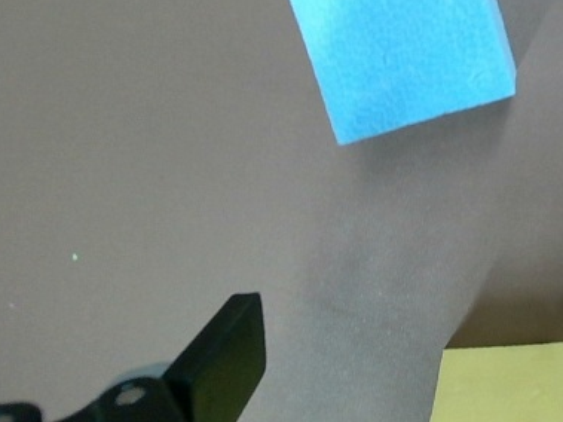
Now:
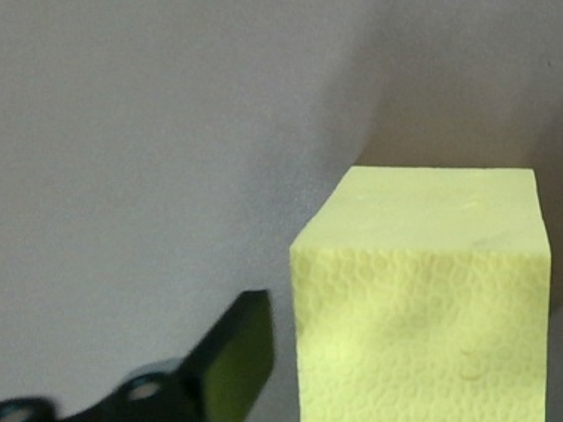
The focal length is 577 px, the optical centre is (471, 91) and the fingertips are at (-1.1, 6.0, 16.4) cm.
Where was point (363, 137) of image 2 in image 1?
[452, 329]
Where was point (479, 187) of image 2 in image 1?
[540, 370]
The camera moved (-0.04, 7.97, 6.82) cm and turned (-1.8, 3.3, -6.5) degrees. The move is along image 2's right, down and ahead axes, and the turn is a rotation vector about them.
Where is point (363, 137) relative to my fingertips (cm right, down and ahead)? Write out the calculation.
In image 1: (452, 329)
Lens distortion: small
Corrected for the turn = (452, 329) rotated by (1.8, -3.3, 6.5) degrees = (393, 304)
Shift in y = 304 - 137 = 167 px
Pixels from centre = 304 - 91 = 213 px
Depth = (focal length * move down - pixels from centre * move ahead) / shift = (577 * 7.97 - 213 * 6.82) / 167 = (4598.69 - 1452.66) / 167 = 3146.03 / 167 = 18.8 cm
Right of the camera = (x - centre x) * depth / focal length = (363 - 471) * 18.8 / 577 = -3.5 cm
Down from the camera = (y - centre y) * depth / focal length = (137 - 91) * 18.8 / 577 = 1.5 cm
From the fingertips = (right, down, depth) - fingertips = (-3.5, 1.5, 18.8) - (-1.1, 6.0, 16.4) = (-2.4, -4.5, 2.4) cm
Between the fingers? no
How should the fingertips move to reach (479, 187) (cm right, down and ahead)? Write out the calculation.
In image 1: (540, 370)
Lens distortion: small
Corrected for the turn = (540, 370) rotated by (1.8, -3.3, 6.5) degrees = (475, 351)
Shift in y = 351 - 187 = 164 px
Pixels from centre = 351 - 91 = 260 px
Depth = (focal length * move down - pixels from centre * move ahead) / shift = (577 * 7.97 - 260 * 6.82) / 164 = (4598.69 - 1773.2) / 164 = 2825.49 / 164 = 17.2 cm
Right of the camera = (x - centre x) * depth / focal length = (479 - 471) * 17.2 / 577 = 0.2 cm
Down from the camera = (y - centre y) * depth / focal length = (187 - 91) * 17.2 / 577 = 2.9 cm
From the fingertips = (right, down, depth) - fingertips = (0.2, 2.9, 17.2) - (-1.1, 6.0, 16.4) = (1.3, -3.1, 0.8) cm
Between the fingers? no
